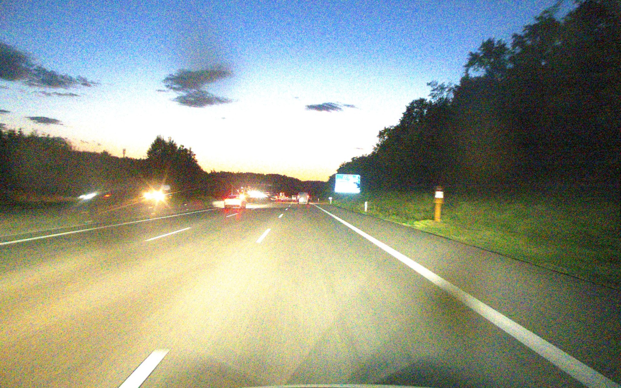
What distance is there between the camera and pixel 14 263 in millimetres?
10936

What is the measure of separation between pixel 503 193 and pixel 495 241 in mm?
13273

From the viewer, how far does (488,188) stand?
33.0m

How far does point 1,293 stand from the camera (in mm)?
7809

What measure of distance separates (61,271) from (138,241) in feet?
20.3

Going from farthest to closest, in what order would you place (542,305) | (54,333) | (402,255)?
(402,255), (542,305), (54,333)

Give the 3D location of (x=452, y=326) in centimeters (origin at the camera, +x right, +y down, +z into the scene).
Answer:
(160, 152, 611)

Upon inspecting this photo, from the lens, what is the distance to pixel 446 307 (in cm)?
719

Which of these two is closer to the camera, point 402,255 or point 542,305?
point 542,305

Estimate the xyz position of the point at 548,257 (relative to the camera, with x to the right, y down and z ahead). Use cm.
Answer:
(596, 163, 1338)

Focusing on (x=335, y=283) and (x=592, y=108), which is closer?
(x=335, y=283)

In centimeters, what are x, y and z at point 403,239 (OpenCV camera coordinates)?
(304, 160, 1799)

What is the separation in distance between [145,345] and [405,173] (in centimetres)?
4832

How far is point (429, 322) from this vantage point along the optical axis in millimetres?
6286

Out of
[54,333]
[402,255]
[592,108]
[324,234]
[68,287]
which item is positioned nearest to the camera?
[54,333]

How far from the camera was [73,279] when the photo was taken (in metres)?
8.95

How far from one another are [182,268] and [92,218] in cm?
1592

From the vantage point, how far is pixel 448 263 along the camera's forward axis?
38.8 feet

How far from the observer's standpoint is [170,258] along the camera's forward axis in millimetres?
11974

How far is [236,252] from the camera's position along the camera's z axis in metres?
13.5

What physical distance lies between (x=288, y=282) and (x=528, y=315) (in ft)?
12.8

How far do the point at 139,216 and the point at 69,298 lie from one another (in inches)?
976

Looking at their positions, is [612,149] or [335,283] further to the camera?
[612,149]
